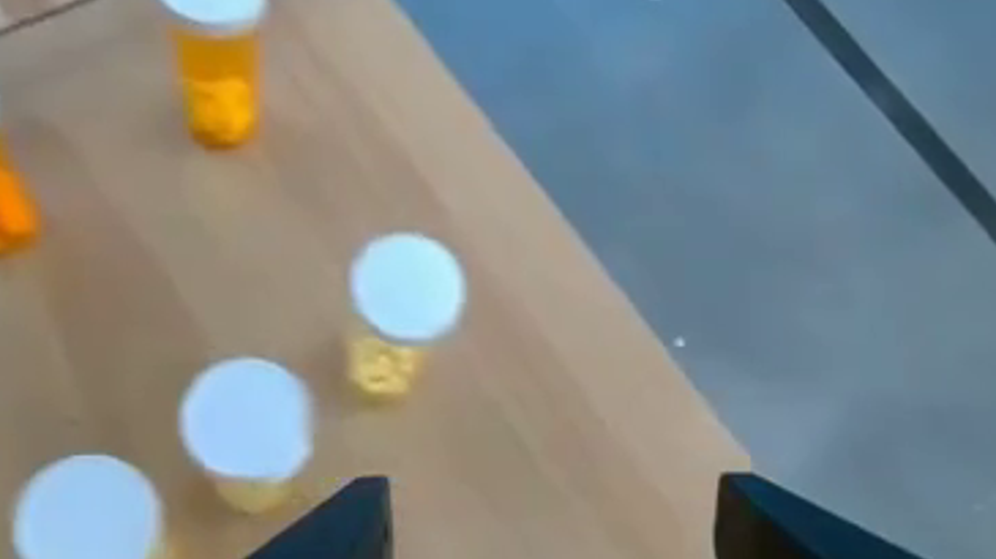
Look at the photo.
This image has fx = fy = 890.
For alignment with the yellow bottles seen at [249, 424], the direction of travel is left.
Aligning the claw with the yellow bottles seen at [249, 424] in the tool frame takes 6.0 centimetres left and 2.2 centimetres down.
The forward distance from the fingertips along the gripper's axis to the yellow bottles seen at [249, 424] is 7.2 centimetres.
